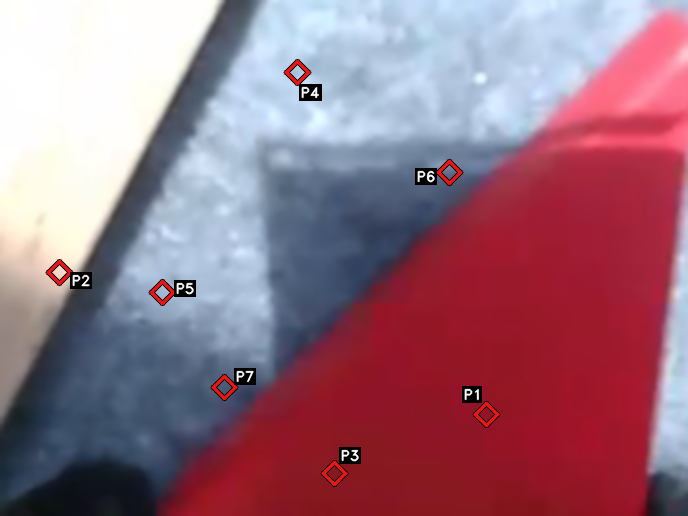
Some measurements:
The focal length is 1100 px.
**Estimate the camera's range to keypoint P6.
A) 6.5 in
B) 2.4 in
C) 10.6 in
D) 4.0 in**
D) 4.0 in

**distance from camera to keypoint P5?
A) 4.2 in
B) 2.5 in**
A) 4.2 in

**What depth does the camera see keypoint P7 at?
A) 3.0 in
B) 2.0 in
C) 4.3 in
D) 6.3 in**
C) 4.3 in

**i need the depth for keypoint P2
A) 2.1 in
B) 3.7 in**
B) 3.7 in

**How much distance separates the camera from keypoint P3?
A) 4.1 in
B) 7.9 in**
A) 4.1 in

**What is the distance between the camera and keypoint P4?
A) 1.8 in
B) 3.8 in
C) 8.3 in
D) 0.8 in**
B) 3.8 in

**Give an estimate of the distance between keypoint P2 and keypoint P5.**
0.5 in

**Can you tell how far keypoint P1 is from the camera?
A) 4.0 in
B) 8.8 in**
A) 4.0 in

